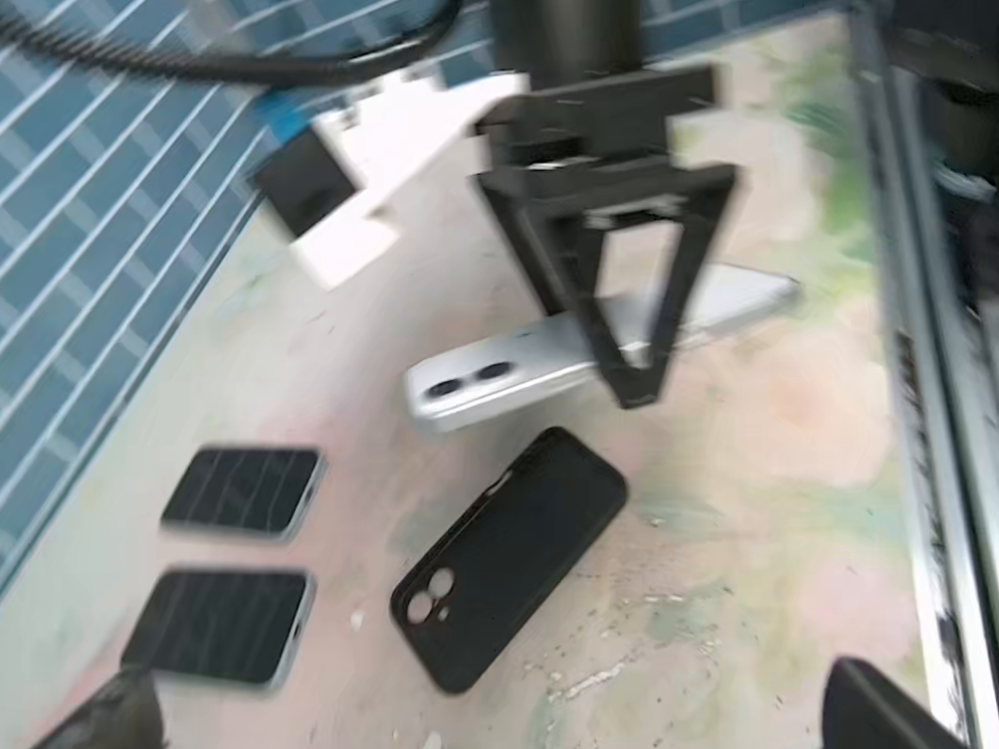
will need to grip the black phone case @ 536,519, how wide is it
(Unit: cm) The black phone case @ 536,519 is roughly 7.4 cm across.
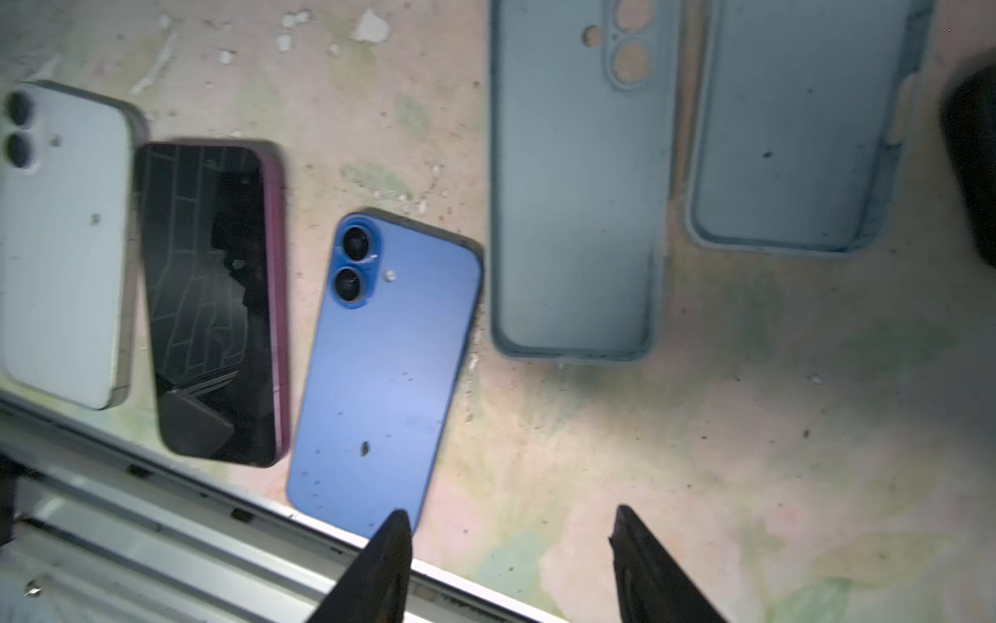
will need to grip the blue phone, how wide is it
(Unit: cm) The blue phone is roughly 7.3 cm across.
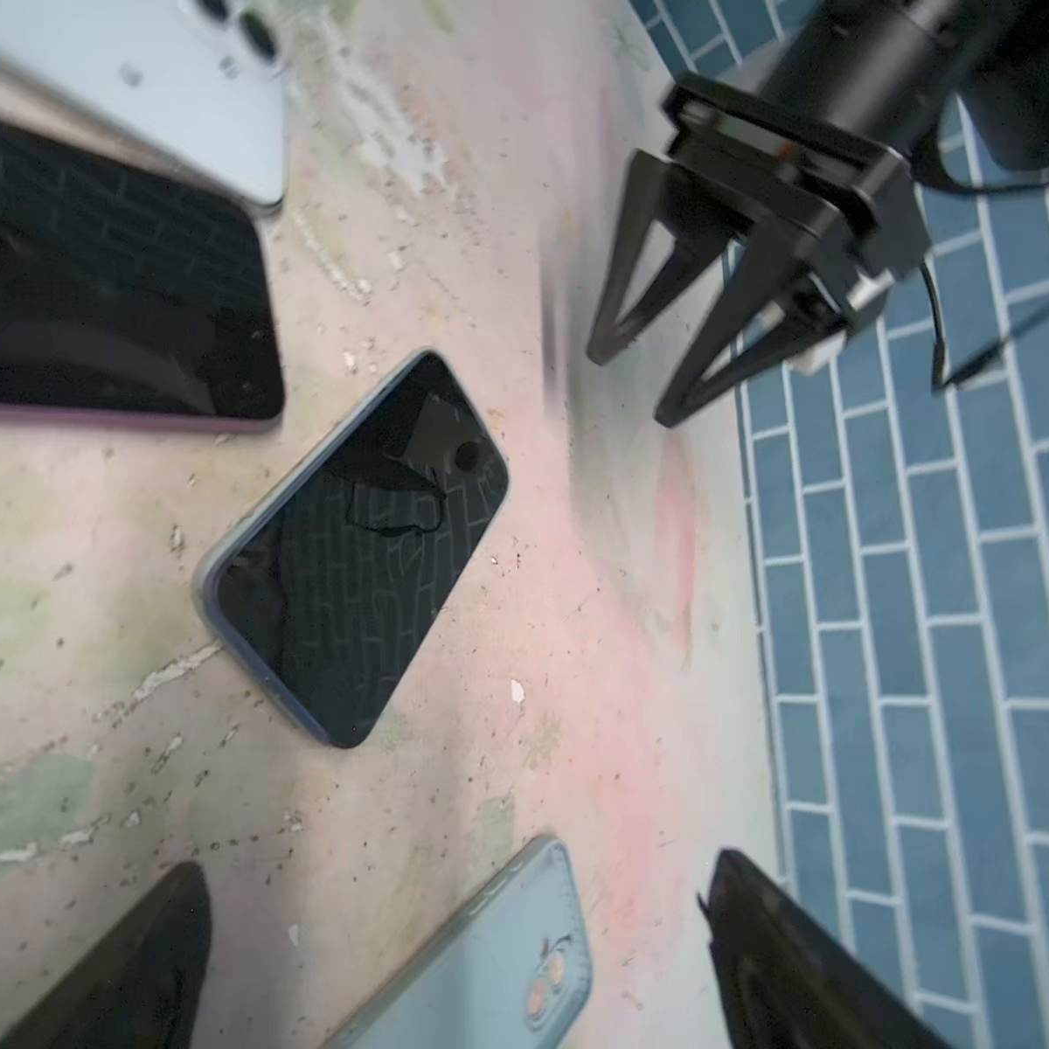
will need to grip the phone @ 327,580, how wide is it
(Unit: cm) The phone @ 327,580 is roughly 7.8 cm across.
